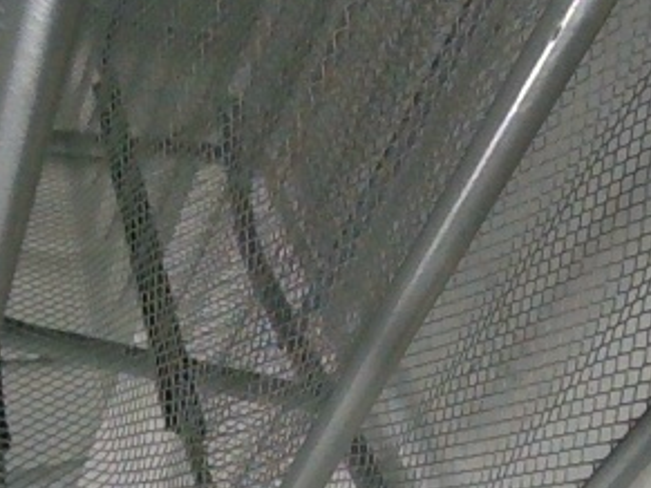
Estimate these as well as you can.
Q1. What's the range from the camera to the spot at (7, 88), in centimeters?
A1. 11.0

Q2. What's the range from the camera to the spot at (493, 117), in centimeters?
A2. 11.9

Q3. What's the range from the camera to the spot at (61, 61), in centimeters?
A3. 11.1

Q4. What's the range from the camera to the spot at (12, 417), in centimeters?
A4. 25.2

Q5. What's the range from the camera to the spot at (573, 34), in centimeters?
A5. 11.1

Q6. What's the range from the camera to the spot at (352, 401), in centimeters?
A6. 14.0

